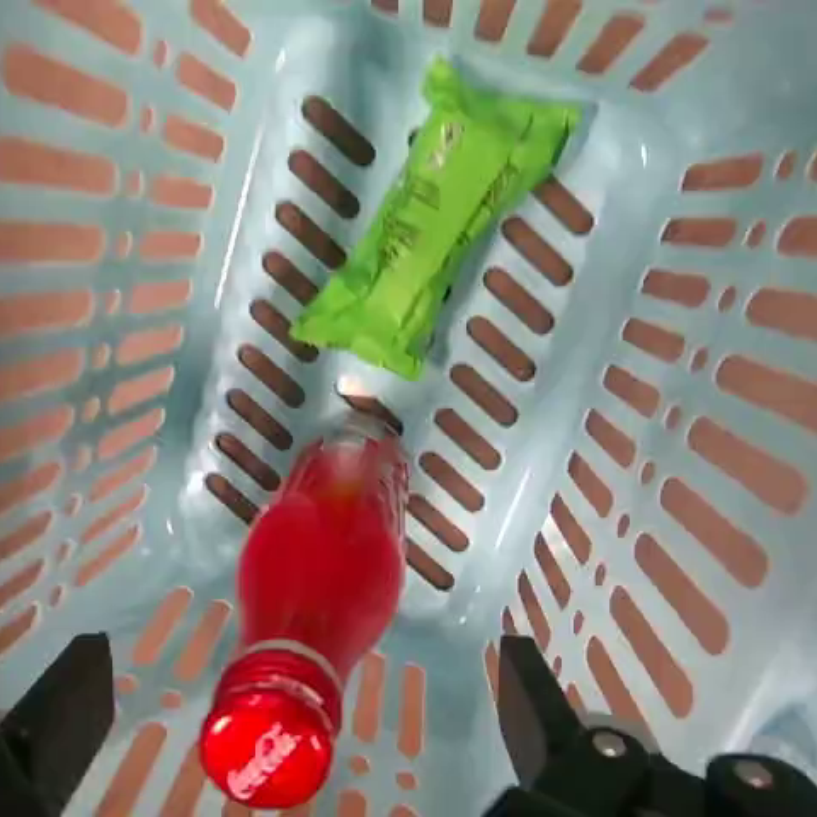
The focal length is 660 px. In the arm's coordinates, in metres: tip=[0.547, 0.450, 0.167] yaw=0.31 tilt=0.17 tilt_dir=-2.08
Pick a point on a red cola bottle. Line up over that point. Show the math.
Red cola bottle: at (308, 596)
Where the gripper would land: (310, 642)
Offset right in the picture ≈ -0.003 m
Offset up in the picture ≈ 0.003 m
Picture right, in the arm's axes = (cos(yaw), sin(yaw)) = (cos(0.31), sin(0.31)) = (0.952, 0.305)
Picture up, in the arm's axes = (-sin(yaw), cos(yaw)) = (-0.305, 0.952)
Move = offset right × picture right + offset up × picture up = -0.003 × (0.952, 0.305) + 0.003 × (-0.305, 0.952) = (-0.004, 0.002) m
New position = tip + move = (0.547, 0.450) + (-0.004, 0.002) = (0.543, 0.452) m
Distance to move = √((-0.004)² + 0.002²) = 0.004 m
Lined up before the move (within 0.02 m)? 0.004 < 0.02, so yes
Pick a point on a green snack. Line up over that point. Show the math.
Green snack: at (433, 213)
Where the gripper would land: (310, 642)
Offset right in the picture ≈ 0.028 m
Offset up in the picture ≈ 0.103 m
Picture right, in the arm's axes = (cos(yaw), sin(yaw)) = (cos(0.31), sin(0.31)) = (0.952, 0.305)
Picture up, in the arm's axes = (-sin(yaw), cos(yaw)) = (-0.305, 0.952)
Move = offset right × picture right + offset up × picture up = 0.028 × (0.952, 0.305) + 0.103 × (-0.305, 0.952) = (-0.005, 0.107) m
New position = tip + move = (0.547, 0.450) + (-0.005, 0.107) = (0.542, 0.557) m
Distance to move = √((-0.005)² + 0.107²) = 0.107 m
Lined up before the move (within 0.02 m)? 0.107 ≥ 0.02, so no
